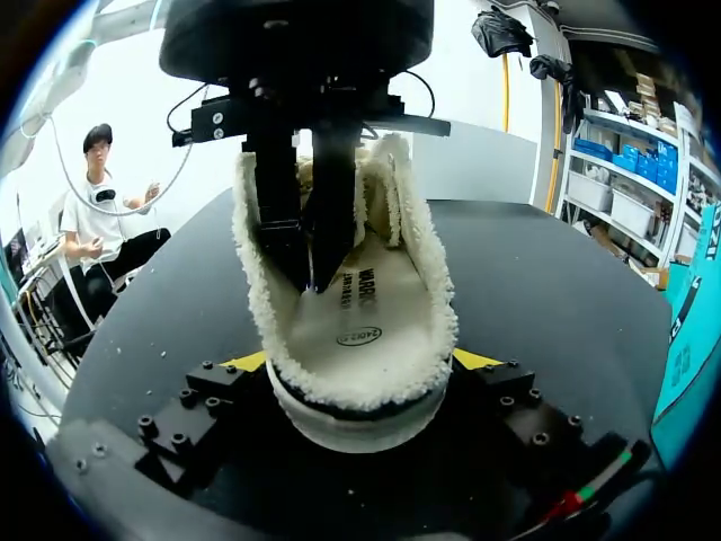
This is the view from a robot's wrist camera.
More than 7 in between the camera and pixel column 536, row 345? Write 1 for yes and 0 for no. 0
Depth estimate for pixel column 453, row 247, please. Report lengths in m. Estimated at 0.225 m.
